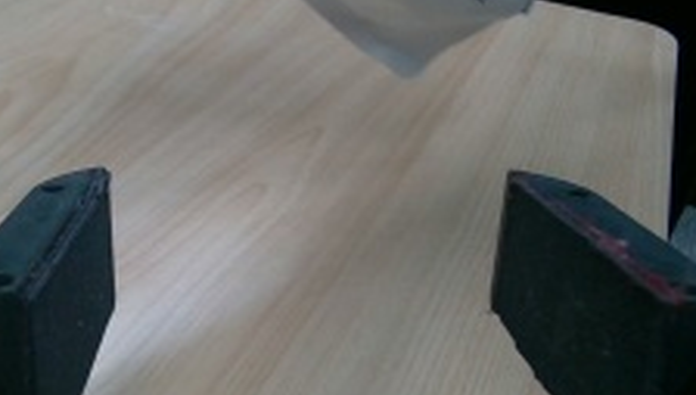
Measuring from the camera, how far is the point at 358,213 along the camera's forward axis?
243 millimetres

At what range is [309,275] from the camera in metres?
0.21

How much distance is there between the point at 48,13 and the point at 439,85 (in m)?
0.21

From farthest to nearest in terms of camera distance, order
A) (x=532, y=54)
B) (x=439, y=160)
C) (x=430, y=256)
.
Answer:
(x=532, y=54)
(x=439, y=160)
(x=430, y=256)

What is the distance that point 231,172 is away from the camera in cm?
25.2

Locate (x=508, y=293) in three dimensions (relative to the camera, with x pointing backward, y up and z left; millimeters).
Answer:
(-104, -14, -23)

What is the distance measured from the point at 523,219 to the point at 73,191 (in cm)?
6.3

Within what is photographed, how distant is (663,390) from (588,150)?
0.24m

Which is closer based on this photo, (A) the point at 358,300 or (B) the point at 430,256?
(A) the point at 358,300

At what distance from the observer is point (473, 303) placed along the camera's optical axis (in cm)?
21.5

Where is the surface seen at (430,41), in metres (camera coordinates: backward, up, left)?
(-0.227, 0.051, -0.026)

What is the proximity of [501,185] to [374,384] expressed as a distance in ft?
0.38

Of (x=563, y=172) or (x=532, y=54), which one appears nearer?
(x=563, y=172)

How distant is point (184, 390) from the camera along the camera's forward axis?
0.561 feet

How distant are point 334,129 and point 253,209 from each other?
69 mm

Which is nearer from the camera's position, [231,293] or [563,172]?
[231,293]

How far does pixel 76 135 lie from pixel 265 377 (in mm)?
138

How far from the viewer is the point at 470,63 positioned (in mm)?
359

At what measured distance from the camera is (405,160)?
27.6cm

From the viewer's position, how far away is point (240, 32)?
0.36 meters

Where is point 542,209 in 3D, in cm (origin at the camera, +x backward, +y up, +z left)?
(-9.4, -0.2, -2.5)

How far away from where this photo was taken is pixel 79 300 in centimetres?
8.1

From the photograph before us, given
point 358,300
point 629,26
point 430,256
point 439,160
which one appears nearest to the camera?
point 358,300
